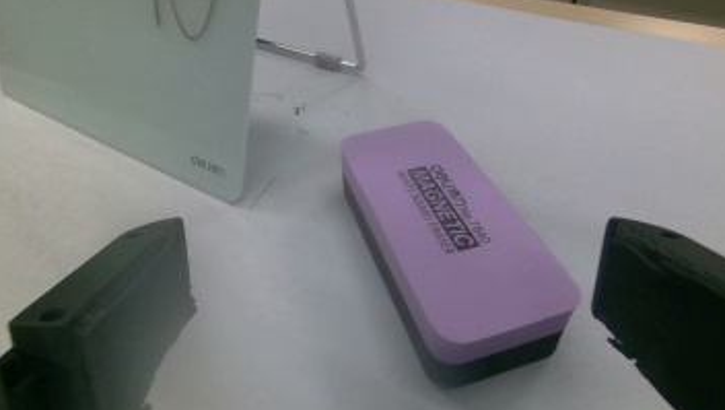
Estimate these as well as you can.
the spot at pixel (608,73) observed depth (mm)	303
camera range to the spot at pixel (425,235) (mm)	158
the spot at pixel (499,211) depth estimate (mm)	166
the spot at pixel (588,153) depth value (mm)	239
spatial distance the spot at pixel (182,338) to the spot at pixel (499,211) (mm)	124
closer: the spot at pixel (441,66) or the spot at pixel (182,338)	spot at pixel (182,338)
